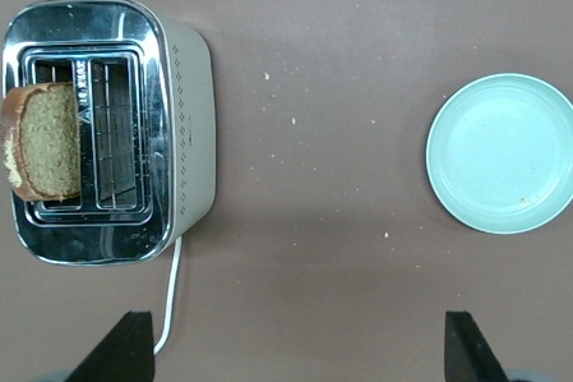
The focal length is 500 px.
(1) how long is the slice at (40, 113)
Answer in centimetres. Number only.
Solution: 10.0
